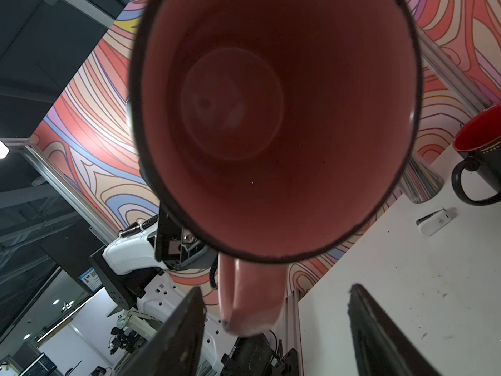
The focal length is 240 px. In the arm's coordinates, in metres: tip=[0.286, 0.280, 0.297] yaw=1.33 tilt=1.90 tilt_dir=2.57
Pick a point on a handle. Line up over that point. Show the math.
Handle: pixel (249, 300)
Spot straight below the gripper: below the image
Error right in the image ~ 0.000 m
Error up in the image ~ -0.011 m (measured parallel to the ground, though from here the point appears above the landing spot)
Image right, in the arm's axes = (cos(yaw), sin(yaw)) = (cos(1.33), sin(1.33)) = (0.238, 0.971)
Image up, in the arm's axes = (-sin(yaw), cos(yaw)) = (-0.971, 0.238)
Move = error right * image right + error up * image up = 0.000 * (0.238, 0.971) + (-0.011) * (-0.971, 0.238) = (0.011, -0.003) m
New position = tip + move = (0.286, 0.280) + (0.011, -0.003) = (0.297, 0.277) m
Length of the move = sqrt(0.011**2 + (-0.003)**2) = 0.011 m
Lined up before moving (within 0.02 m)? 0.011 < 0.02, so yes
